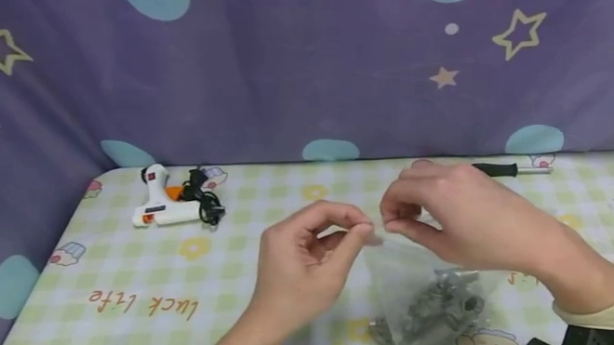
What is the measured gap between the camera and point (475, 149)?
24.98 inches

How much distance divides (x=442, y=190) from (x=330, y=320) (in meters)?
0.296

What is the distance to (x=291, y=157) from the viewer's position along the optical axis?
68.6 centimetres

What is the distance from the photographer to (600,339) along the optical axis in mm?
276

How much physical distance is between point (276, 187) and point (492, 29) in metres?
0.384

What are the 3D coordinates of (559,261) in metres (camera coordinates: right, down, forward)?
(0.169, 0.067, 0.272)

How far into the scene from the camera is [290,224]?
1.169ft

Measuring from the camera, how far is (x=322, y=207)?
1.199ft

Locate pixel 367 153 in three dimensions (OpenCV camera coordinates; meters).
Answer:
(0.091, -0.032, 0.668)

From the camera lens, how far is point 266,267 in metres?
0.355

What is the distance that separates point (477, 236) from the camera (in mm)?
288

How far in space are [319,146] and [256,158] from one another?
0.336ft

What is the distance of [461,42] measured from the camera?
49.6 centimetres

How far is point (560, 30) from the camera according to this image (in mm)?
478

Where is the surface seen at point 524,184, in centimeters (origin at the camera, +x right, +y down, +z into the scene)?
(31.9, 1.8, 61.1)
